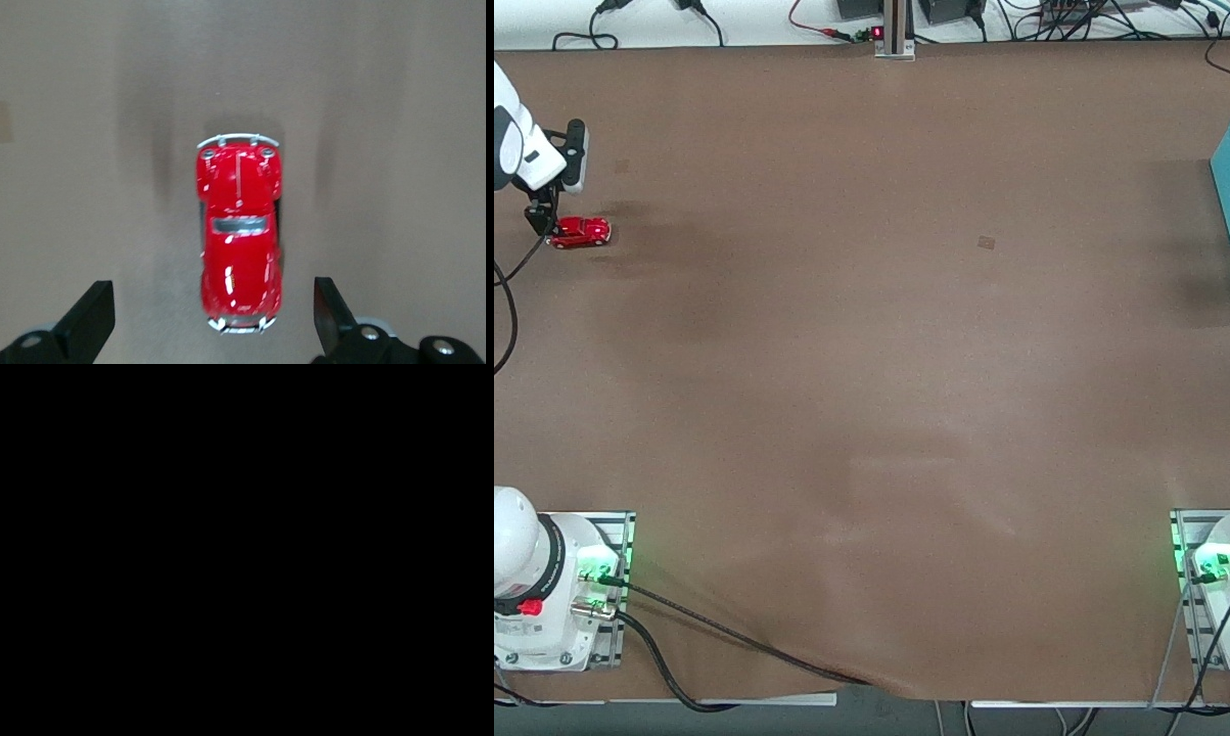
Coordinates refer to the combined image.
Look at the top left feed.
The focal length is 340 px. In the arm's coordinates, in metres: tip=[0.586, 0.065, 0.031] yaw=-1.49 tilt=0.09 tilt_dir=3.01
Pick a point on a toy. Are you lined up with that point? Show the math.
Toy: pixel (239, 237)
Where the gripper would land: (217, 278)
Offset right in the image ≈ 0.011 m
Offset up in the image ≈ 0.021 m
Image right, in the arm's axes = (cos(yaw), sin(yaw)) = (cos(-1.49), sin(-1.49)) = (0.081, -0.997)
Image up, in the arm's axes = (-sin(yaw), cos(yaw)) = (0.997, 0.081)
Move = offset right · image right + offset up · image up = 0.011 · (0.081, -0.997) + 0.021 · (0.997, 0.081) = (0.022, -0.009) m
New position = tip + move = (0.586, 0.065) + (0.022, -0.009) = (0.608, 0.056) m
Distance to move = √(0.022² + (-0.009)²) = 0.024 m
Lined up (within 0.02 m)? 0.024 ≥ 0.02, so no
